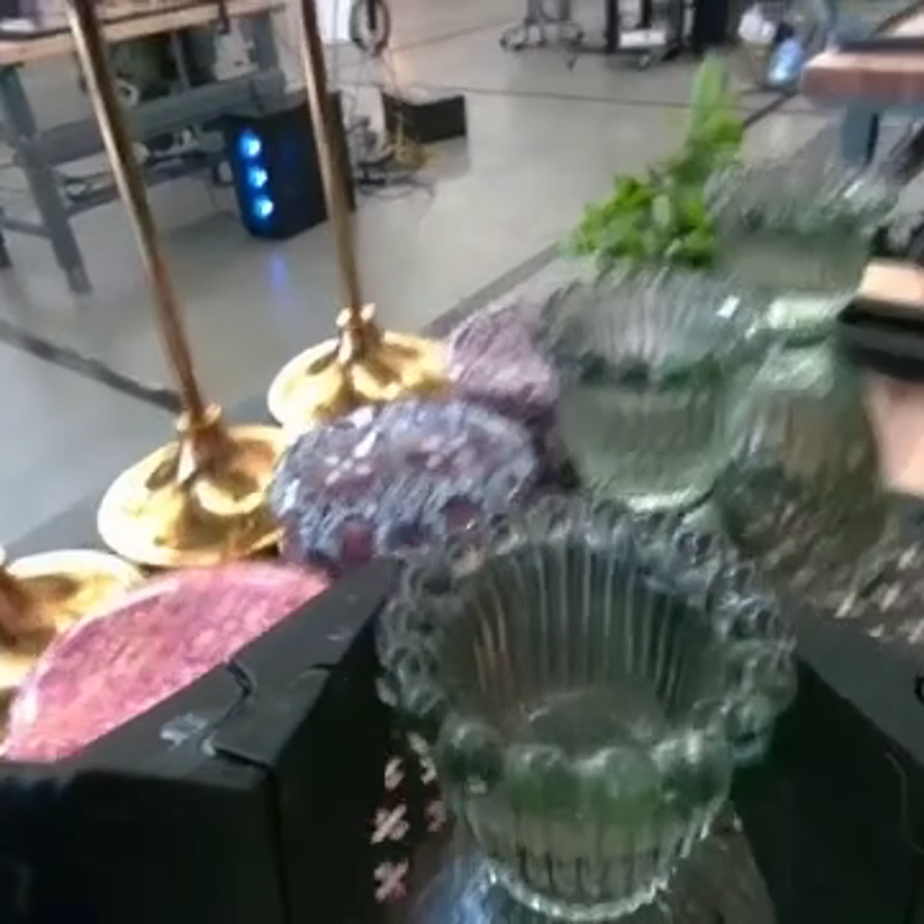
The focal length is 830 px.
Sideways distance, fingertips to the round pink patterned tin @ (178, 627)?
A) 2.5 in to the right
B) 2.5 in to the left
B) 2.5 in to the left
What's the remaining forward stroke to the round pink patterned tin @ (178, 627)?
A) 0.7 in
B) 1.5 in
B) 1.5 in
